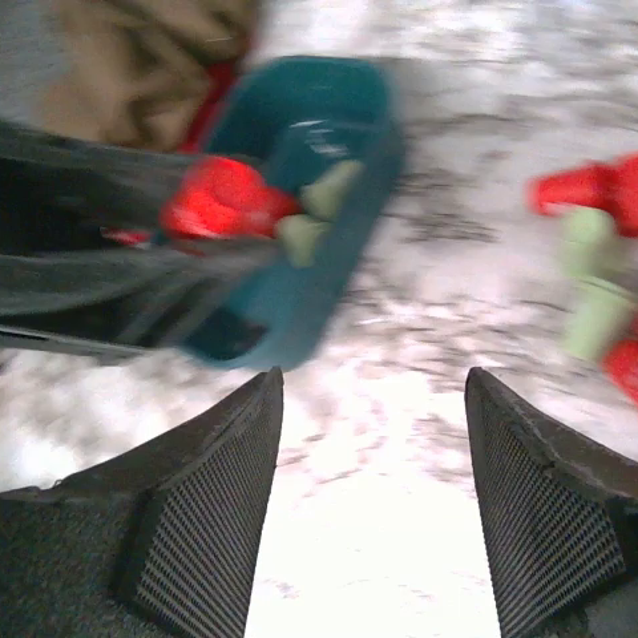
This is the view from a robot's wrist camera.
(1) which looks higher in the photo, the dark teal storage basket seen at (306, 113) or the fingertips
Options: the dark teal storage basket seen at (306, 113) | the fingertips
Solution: the dark teal storage basket seen at (306, 113)
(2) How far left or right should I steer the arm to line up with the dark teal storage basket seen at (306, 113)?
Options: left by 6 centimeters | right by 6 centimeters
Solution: left by 6 centimeters
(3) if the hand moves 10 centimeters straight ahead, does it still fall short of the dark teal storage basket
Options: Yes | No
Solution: Yes
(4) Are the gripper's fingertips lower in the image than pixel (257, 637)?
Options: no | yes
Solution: no
